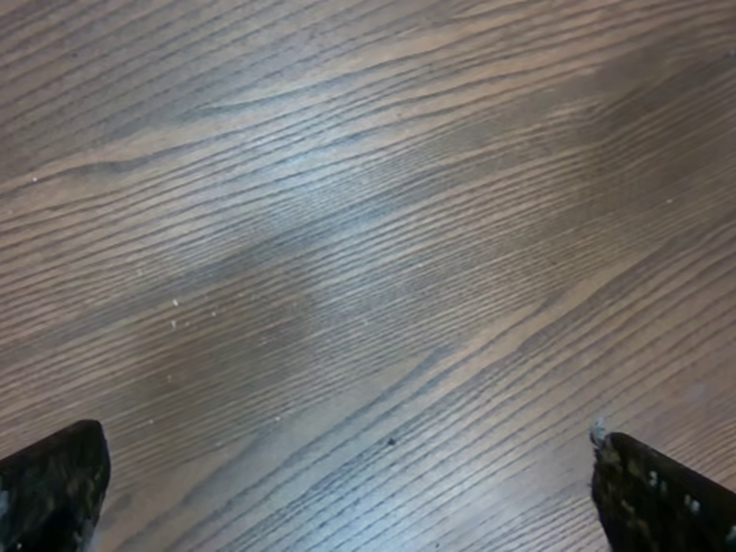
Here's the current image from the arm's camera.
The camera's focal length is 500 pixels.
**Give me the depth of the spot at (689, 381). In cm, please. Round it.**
Somewhere near 31 centimetres.

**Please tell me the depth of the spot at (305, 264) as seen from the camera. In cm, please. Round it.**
26 centimetres.

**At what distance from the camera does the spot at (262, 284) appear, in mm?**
259 millimetres.

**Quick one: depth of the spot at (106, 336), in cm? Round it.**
I'd say 25 centimetres.

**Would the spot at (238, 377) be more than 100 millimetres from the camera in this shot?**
Yes.

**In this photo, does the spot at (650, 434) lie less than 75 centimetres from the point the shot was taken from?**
Yes.

